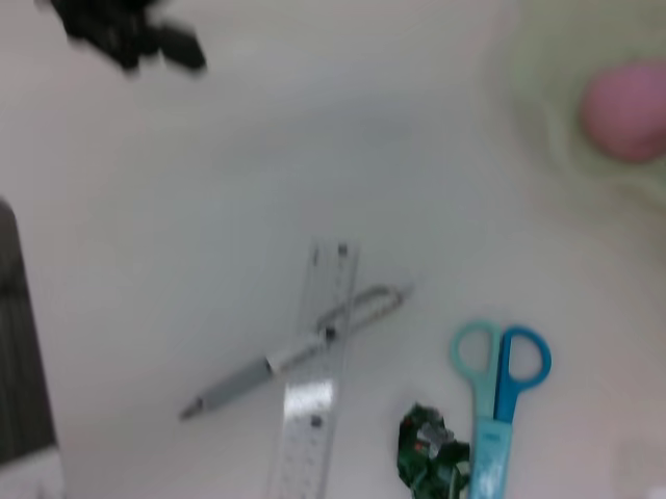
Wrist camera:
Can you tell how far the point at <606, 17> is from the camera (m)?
0.432 m
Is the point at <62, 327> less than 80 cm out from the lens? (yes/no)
yes
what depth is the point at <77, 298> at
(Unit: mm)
386 mm
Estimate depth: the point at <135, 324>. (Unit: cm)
37.3 cm
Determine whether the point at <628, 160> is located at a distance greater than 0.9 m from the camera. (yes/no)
no
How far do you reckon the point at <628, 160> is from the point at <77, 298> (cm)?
34.2 cm
